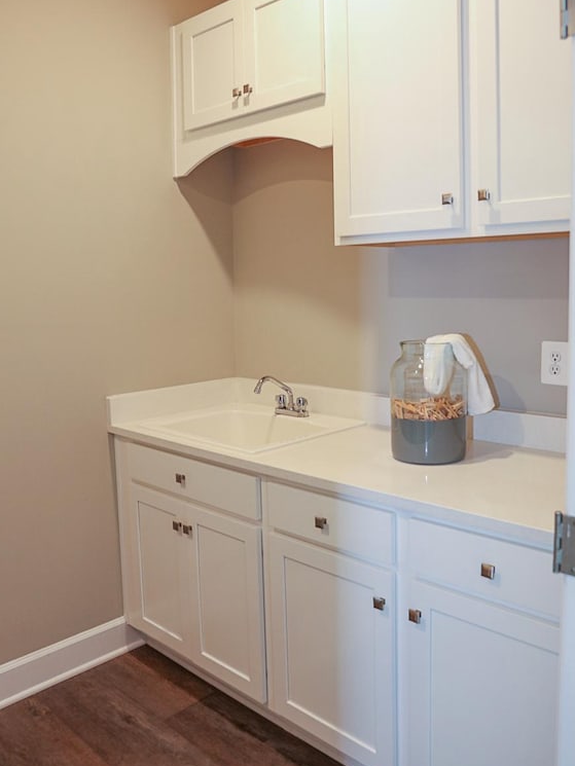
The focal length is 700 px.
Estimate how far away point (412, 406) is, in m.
1.875
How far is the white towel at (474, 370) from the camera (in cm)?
188.5
